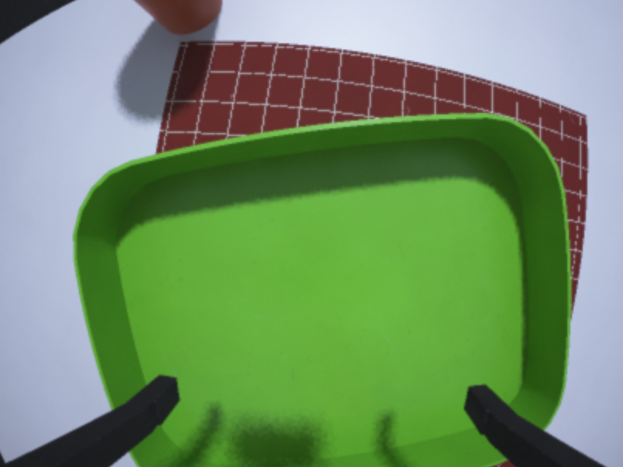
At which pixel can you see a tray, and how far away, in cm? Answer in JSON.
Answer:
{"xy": [330, 302], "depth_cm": 20.7}

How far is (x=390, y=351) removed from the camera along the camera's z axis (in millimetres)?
207

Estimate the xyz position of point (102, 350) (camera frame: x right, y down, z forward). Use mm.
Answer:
(-125, 68, 170)

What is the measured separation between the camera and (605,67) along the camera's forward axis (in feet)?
0.668

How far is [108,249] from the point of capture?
0.647ft

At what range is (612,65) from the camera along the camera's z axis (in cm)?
20.4

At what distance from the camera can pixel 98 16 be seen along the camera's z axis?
20.7cm

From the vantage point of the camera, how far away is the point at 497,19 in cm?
20.4

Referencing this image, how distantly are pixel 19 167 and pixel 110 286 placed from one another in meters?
0.146

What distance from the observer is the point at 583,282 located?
20.9cm

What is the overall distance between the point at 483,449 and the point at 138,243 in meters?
0.271

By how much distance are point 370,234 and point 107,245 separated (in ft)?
0.552

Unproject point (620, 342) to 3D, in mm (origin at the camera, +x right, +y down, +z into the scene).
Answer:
(279, 97, 209)

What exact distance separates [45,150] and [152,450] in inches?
9.34

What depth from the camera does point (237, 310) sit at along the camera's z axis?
0.681 ft
